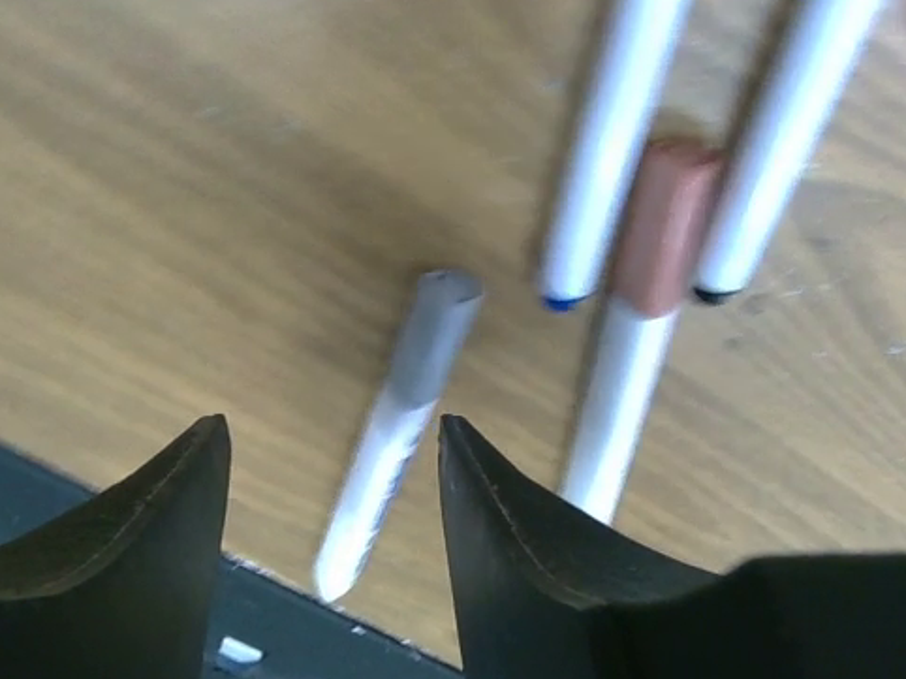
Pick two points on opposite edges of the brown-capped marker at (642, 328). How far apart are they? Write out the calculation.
Physical size ≈ 1.4 cm
Edges: (604, 317), (670, 337)
Apparent size = sqrt((670 - 604)^2 + (337 - 317)^2) = 69 px
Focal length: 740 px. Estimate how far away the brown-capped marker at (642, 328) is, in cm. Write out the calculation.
Distance = focal length * physical size / apparent size = 740 * 1.4 / 69 = 15.0 cm
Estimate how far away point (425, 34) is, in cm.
12.1
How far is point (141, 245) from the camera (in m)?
0.16
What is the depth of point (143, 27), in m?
0.13
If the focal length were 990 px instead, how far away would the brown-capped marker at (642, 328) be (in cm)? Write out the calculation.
Distance = focal length * physical size / apparent size = 990 * 1.4 / 69 = 20.1 cm
